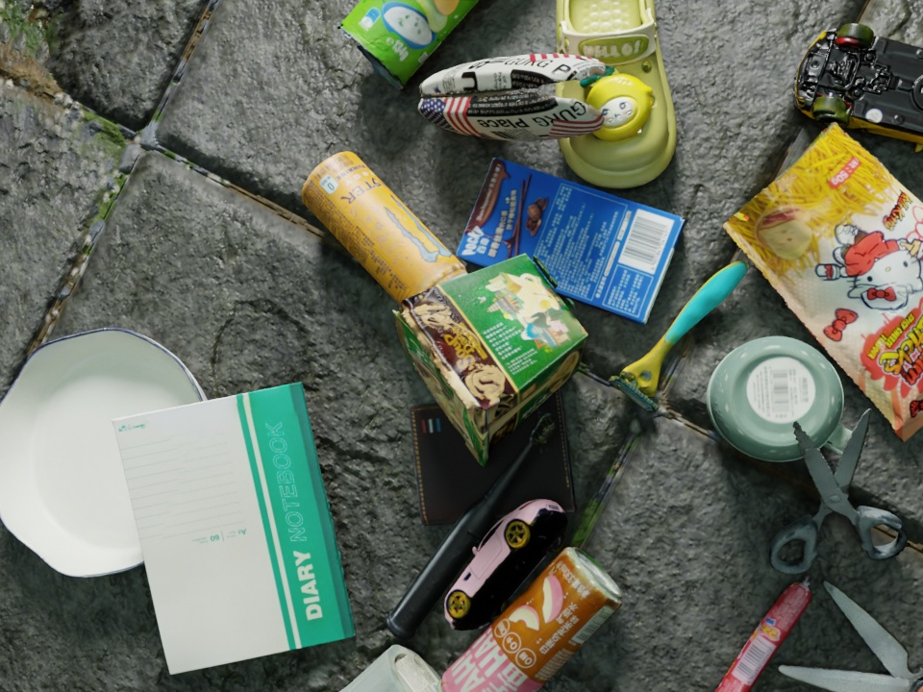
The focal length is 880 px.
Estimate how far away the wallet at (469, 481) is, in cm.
68.7
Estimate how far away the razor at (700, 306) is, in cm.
65.8
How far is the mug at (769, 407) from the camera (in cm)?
60.1
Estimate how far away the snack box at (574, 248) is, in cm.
68.2
